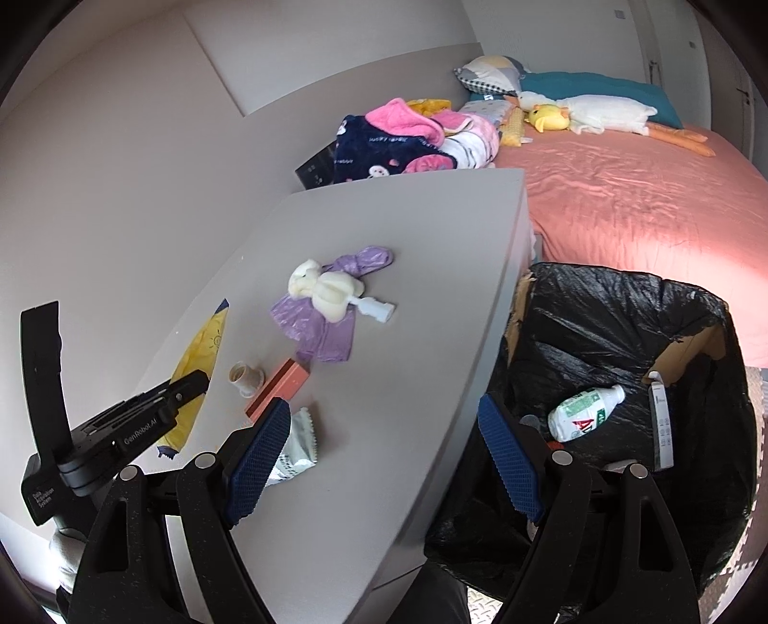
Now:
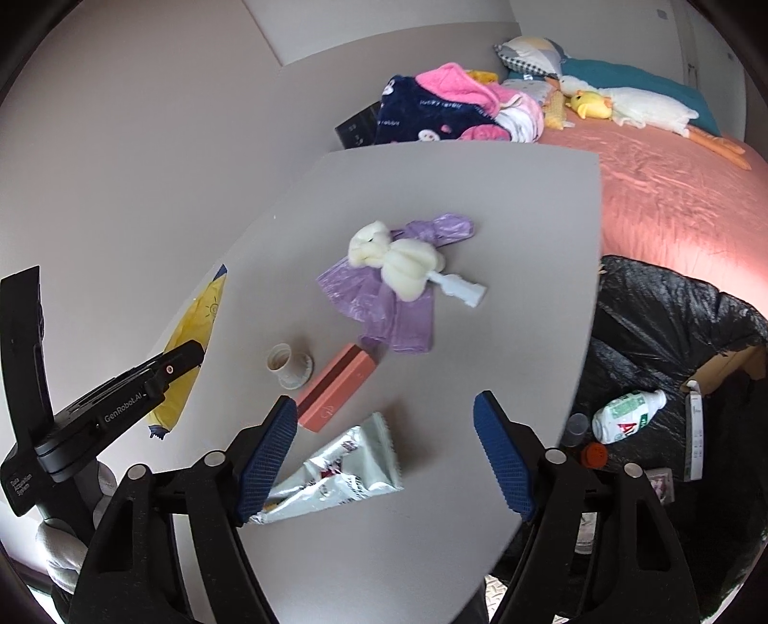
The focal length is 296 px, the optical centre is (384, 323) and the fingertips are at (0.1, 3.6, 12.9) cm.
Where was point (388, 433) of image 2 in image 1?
[310, 422]
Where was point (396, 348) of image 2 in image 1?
[321, 359]
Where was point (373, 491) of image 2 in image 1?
[297, 466]
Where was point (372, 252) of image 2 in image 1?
[304, 285]
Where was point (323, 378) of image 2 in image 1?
[266, 386]
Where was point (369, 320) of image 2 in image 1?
[303, 339]
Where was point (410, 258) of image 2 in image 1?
[330, 287]
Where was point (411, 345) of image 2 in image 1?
[332, 356]
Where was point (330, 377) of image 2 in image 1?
[272, 385]
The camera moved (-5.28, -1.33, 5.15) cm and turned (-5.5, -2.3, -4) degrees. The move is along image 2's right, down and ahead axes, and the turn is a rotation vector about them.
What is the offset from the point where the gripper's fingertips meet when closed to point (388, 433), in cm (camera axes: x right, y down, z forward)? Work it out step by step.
In image 1: (310, 422)
Lens distortion: too large to triangulate
Estimated depth ≈ 16.1 cm
Right of the camera ≈ 0.2 cm
Down from the camera ≈ 6.3 cm
From the fingertips = (right, down, depth) - fingertips = (0.2, 6.3, 16.1) - (0.1, 3.6, 12.9) = (0.1, 2.7, 3.2) cm
Between the fingers? no
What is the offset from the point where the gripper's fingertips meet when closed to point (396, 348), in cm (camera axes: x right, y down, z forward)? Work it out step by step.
In image 1: (321, 359)
Lens distortion: small
Corrected for the turn = (321, 359) rotated by (5.5, 2.3, 4) degrees = (332, 326)
Disparity in x = 332 - 396 = -64 px
Pixels from centre = 332 - 384 = -52 px
Depth = (focal length * move right - pixels from centre * move ahead) / disparity = (296 * (-5.28) - (-52) * 5.15) / (-64) = (-1562.88 - (-267.8)) / (-64) = -1295.08 / (-64) = 20.2 cm
Right of the camera = (x - centre x) * depth / focal length = (396 - 384) * 20.2 / 296 = 0.8 cm
Down from the camera = (y - centre y) * depth / focal length = (348 - 323) * 20.2 / 296 = 1.7 cm
From the fingertips = (right, down, depth) - fingertips = (0.8, 1.7, 20.2) - (0.1, 3.6, 12.9) = (0.7, -1.9, 7.3) cm
Between the fingers? no
